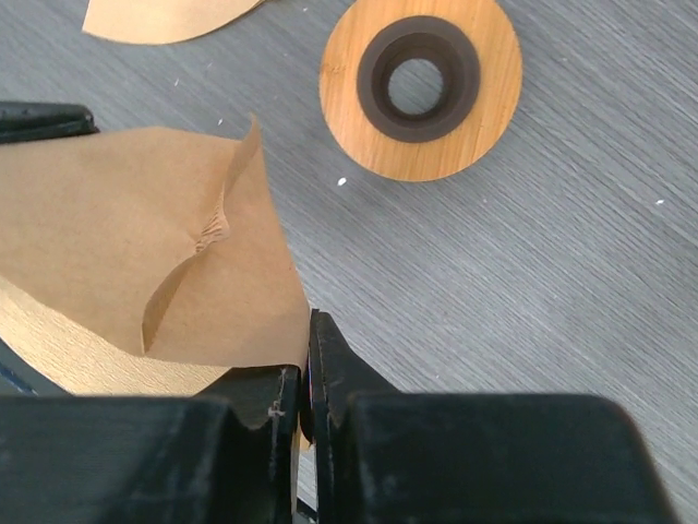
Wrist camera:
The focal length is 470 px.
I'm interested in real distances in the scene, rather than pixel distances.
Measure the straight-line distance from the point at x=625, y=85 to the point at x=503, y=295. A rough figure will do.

13 centimetres

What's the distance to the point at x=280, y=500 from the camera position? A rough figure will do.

6 centimetres

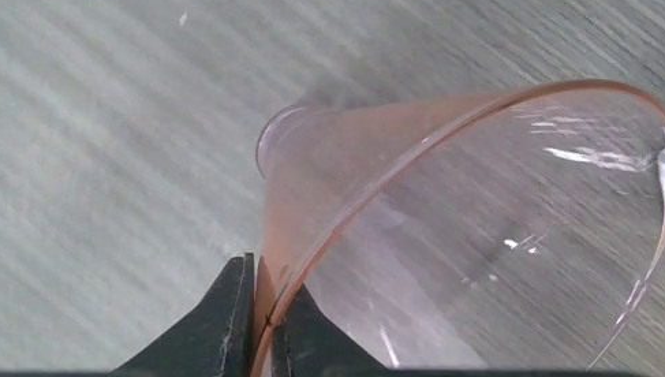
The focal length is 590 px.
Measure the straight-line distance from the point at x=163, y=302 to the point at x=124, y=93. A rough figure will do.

8 centimetres

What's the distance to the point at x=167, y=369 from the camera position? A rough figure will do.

8 centimetres

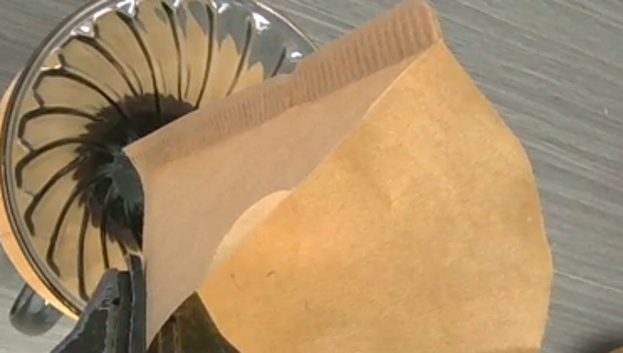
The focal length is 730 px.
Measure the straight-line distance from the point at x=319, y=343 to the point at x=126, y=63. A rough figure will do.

12 centimetres

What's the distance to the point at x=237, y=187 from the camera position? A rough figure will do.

13 centimetres

